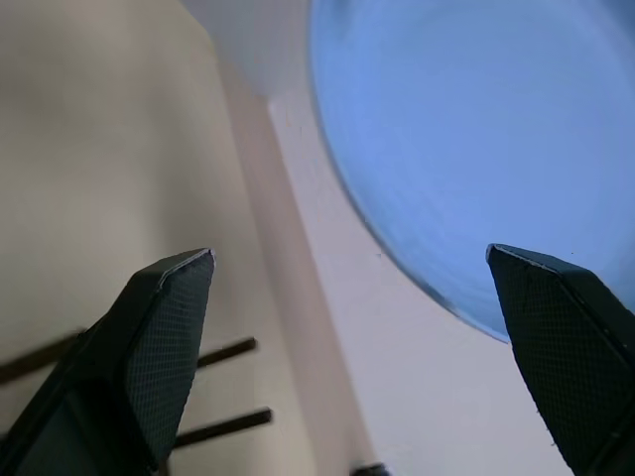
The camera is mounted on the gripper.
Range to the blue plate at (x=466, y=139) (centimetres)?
Approximately 16.3 centimetres.
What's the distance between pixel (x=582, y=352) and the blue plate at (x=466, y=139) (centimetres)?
Approximately 11.6 centimetres.
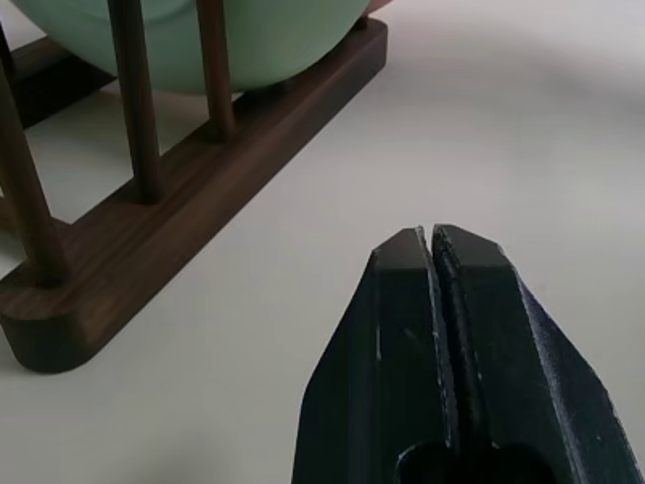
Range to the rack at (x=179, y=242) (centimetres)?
Approximately 19.1 centimetres.
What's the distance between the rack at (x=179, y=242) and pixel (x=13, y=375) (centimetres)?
Approximately 5.5 centimetres.
